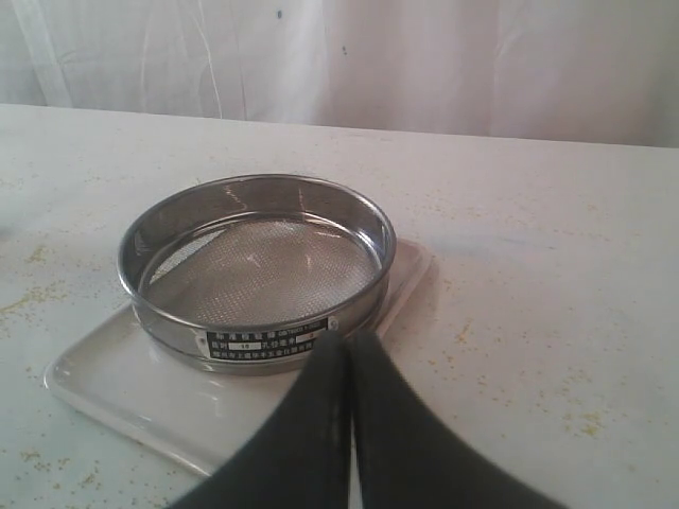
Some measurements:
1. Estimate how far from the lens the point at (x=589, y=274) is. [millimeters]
Roughly 431 millimeters.
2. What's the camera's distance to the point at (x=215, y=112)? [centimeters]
Close to 90.3 centimeters.
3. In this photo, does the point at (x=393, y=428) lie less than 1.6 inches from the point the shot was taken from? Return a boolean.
False
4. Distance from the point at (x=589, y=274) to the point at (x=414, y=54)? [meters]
0.428 meters or so.
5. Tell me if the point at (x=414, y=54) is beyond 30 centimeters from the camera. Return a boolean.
True
